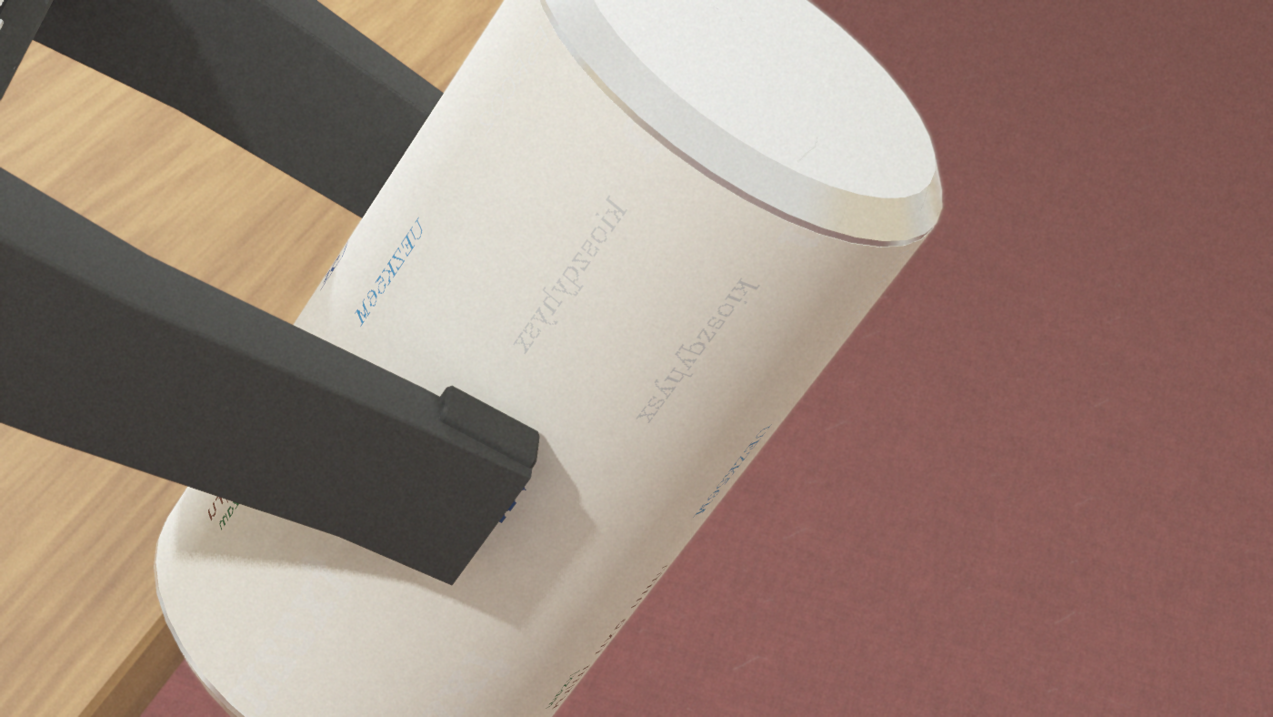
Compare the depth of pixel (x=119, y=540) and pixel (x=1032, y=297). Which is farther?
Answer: pixel (x=1032, y=297)
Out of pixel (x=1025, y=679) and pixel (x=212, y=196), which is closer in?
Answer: pixel (x=212, y=196)
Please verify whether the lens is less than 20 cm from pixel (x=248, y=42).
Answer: no
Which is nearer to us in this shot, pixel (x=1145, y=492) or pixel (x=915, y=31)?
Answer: pixel (x=1145, y=492)
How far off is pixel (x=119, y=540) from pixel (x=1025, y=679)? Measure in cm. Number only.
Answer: 149
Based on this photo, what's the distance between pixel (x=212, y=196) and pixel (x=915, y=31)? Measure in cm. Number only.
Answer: 280
